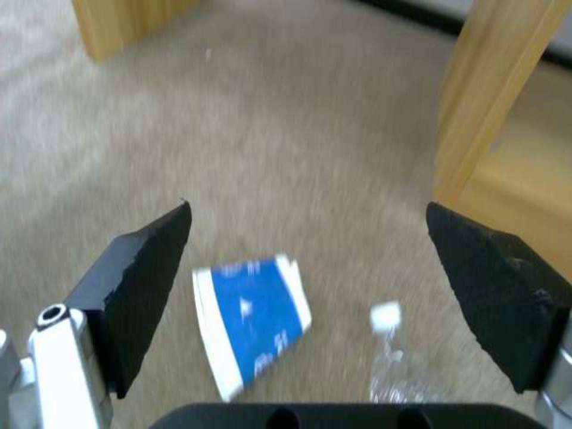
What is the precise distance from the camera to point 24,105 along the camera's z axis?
0.468 meters

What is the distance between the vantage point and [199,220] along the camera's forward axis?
0.428m

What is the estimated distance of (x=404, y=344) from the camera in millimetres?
384

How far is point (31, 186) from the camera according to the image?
0.388 meters

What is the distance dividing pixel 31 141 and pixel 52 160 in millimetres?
50

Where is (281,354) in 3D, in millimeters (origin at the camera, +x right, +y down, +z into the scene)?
(-7, 127, 354)

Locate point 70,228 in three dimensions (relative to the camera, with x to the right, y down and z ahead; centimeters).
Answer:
(-27.7, 1.1, 36.4)

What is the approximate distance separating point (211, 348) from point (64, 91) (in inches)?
17.87

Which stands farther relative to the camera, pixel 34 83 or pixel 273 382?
pixel 34 83

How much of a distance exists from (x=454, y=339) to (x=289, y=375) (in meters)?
0.236

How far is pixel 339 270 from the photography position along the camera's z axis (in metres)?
0.430

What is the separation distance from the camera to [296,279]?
37.7 centimetres

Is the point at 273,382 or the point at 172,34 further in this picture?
the point at 172,34

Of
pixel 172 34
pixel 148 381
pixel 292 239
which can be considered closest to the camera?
pixel 148 381

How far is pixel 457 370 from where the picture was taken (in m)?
0.374

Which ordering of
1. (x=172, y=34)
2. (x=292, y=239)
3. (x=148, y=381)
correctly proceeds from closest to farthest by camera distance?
1. (x=148, y=381)
2. (x=292, y=239)
3. (x=172, y=34)

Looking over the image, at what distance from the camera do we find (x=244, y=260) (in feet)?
1.354

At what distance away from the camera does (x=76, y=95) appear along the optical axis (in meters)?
0.502

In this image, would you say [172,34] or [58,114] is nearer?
[58,114]

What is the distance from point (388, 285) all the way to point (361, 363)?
106mm

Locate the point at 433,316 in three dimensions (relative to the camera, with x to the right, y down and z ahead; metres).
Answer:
(0.210, 0.107, 0.410)

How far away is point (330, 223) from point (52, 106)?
48.9 cm

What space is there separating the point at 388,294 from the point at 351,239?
0.085m
